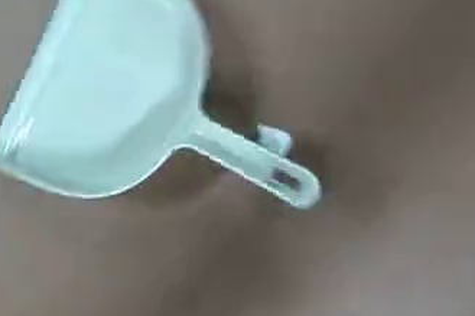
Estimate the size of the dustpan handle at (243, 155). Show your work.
Real size ≈ 12.1 cm
Endpoints: (194, 128), (318, 198)
Size in pixels = √((318 − 194)² + (198 − 128)²) = 142 px
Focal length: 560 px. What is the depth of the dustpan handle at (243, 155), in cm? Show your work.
Distance = focal length × real size / size in pixels = 560 × 12.1 / 142 = 47.7 cm
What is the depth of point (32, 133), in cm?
53.5
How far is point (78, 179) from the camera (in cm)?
54.2
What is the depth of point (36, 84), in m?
0.528
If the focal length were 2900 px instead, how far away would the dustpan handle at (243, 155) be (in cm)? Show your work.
Distance = focal length × real size / size in pixels = 2900 × 12.1 / 142 = 247.1 cm
